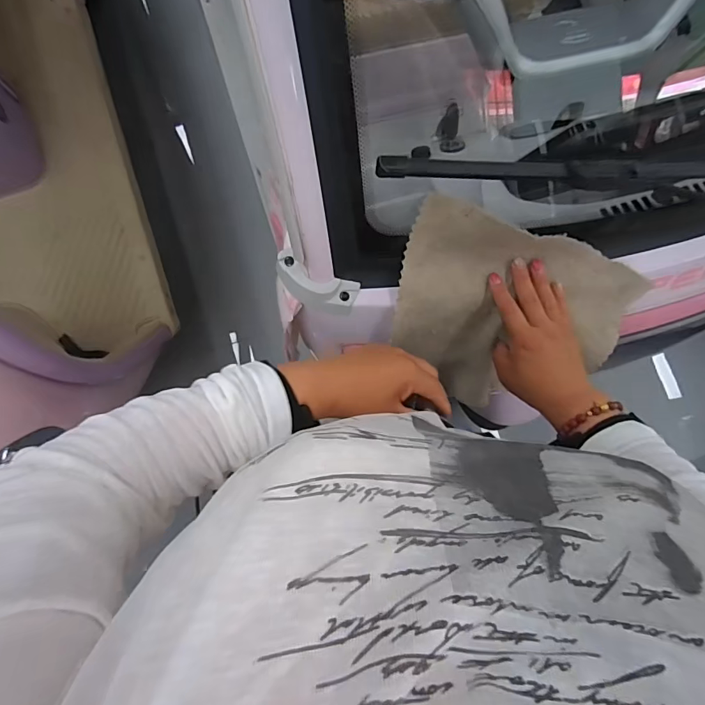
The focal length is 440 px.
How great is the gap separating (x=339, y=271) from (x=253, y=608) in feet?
1.171

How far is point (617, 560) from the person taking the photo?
0.160 metres

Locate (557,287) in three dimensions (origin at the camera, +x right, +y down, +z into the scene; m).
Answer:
(0.221, -0.070, 0.475)

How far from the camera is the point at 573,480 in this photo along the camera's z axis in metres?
0.193

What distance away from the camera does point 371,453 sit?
192 millimetres

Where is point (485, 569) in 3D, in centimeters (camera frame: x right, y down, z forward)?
(4.3, 7.1, 14.4)

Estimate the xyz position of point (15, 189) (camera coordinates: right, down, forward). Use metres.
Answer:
(-0.822, -0.396, 1.047)

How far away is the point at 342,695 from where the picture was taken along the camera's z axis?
0.119 m

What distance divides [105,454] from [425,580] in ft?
0.679

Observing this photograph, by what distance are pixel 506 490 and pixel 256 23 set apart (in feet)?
1.052

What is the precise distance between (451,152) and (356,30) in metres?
0.195

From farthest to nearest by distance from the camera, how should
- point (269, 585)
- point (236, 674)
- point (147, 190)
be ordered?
point (147, 190), point (269, 585), point (236, 674)

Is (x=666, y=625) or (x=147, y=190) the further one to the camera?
(x=147, y=190)

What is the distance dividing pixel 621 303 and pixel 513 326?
0.512 feet

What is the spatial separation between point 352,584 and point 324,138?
324 millimetres

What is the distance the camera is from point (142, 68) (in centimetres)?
148.9

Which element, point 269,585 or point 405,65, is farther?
point 405,65

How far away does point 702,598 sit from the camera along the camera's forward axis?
0.154 m

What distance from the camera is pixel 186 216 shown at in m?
1.429

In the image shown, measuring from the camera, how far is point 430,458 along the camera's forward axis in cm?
19.8

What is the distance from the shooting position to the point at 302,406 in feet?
1.106

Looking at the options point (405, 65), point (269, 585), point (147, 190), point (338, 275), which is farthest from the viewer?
point (147, 190)

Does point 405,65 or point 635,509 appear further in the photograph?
point 405,65
